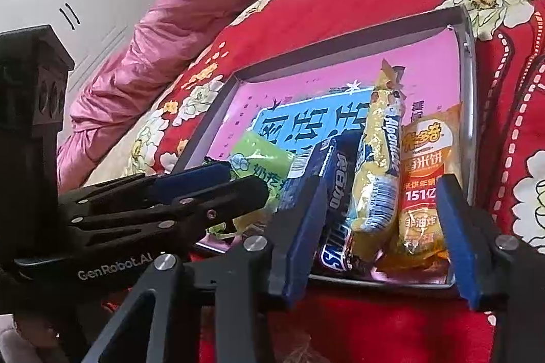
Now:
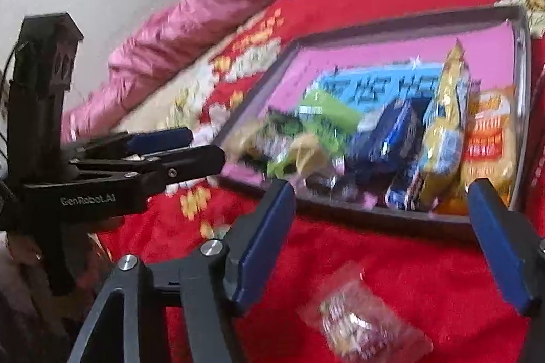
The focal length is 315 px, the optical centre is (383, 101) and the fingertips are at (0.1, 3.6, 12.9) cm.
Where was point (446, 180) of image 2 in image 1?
[383, 235]
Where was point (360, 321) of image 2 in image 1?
out of view
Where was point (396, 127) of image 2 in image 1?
[323, 174]
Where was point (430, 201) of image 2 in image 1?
[372, 256]
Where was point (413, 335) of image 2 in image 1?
out of view
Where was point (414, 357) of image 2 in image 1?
out of view
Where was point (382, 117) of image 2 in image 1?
[310, 162]
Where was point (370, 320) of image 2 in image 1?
out of view
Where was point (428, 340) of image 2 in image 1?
out of view
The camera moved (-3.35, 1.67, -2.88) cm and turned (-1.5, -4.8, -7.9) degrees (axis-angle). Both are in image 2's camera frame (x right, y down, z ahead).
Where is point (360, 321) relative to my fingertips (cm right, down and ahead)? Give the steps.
In image 1: out of view, so can't triangulate
Depth ≈ 13.7 cm
Right of the camera ≈ -1.2 cm
Down from the camera ≈ 11.7 cm
Offset = (right, down, depth) − fingertips = (-1.2, 11.7, 13.7) − (0.1, 3.6, 12.9) = (-1.3, 8.1, 0.8) cm
Between the fingers? no
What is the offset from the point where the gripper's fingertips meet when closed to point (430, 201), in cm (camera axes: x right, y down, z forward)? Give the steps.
In image 1: (372, 256)
Lens distortion: too large to triangulate
Depth ≈ 17.7 cm
Right of the camera ≈ 2.8 cm
Down from the camera ≈ 5.9 cm
Offset = (right, down, depth) − fingertips = (2.8, 5.9, 17.7) − (0.1, 3.6, 12.9) = (2.7, 2.3, 4.8) cm
Between the fingers? no
